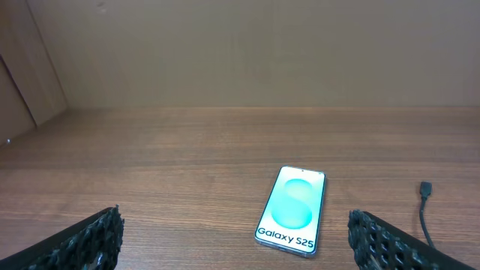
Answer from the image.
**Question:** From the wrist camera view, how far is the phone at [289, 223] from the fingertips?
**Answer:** 22.2 cm

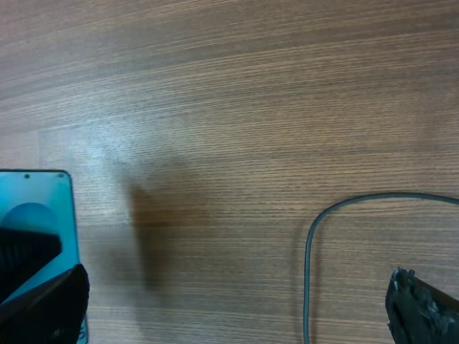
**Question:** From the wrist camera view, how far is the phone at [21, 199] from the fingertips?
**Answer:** 20.9 cm

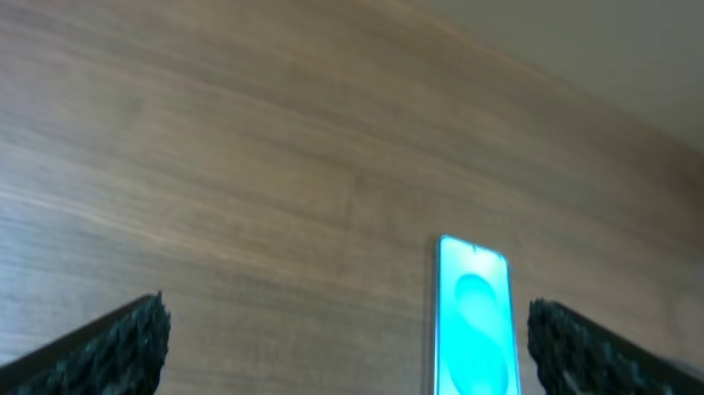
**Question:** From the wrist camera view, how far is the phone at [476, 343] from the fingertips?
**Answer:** 22.2 cm

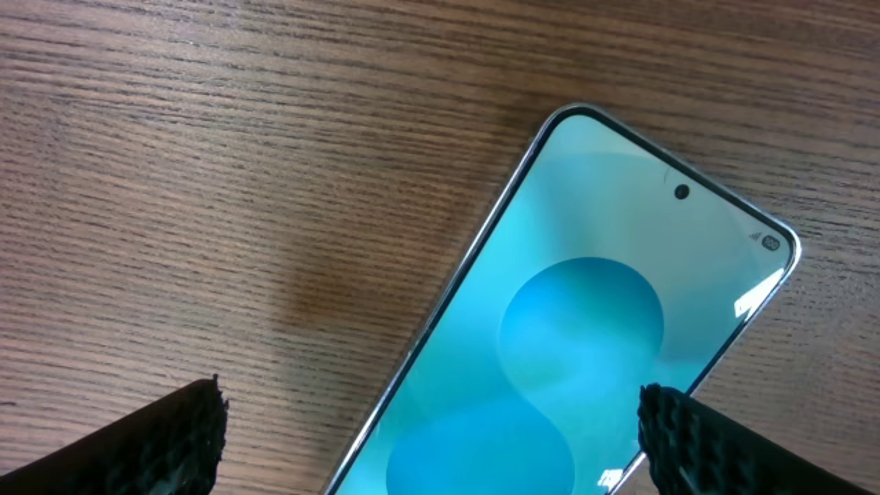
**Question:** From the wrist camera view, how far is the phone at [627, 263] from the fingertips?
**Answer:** 6.0 cm

